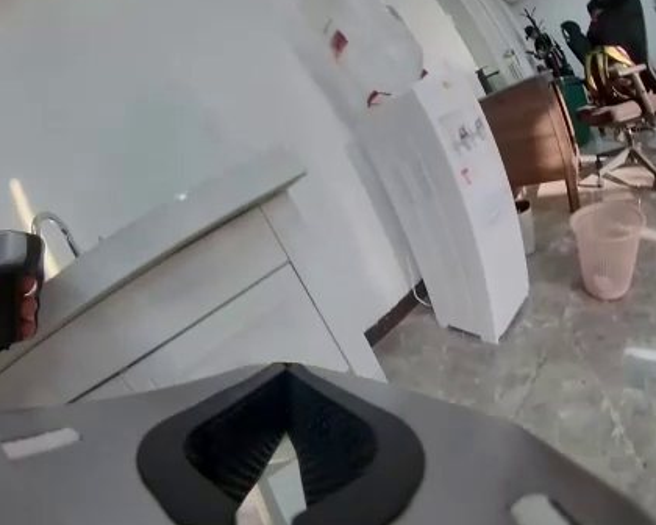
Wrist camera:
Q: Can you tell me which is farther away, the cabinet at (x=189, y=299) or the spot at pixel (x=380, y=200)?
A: It would be the spot at pixel (x=380, y=200).
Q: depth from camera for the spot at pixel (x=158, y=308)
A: About 26.0cm from the camera.
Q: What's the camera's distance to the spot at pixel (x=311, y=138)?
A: The camera is 85.1cm from the spot at pixel (x=311, y=138).
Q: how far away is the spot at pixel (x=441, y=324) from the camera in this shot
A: Estimated at 99.1cm.
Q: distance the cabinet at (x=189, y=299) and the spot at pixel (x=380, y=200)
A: Roughly 90.2cm in a straight line.
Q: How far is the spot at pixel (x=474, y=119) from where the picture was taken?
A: The spot at pixel (x=474, y=119) sits about 61.2cm away.
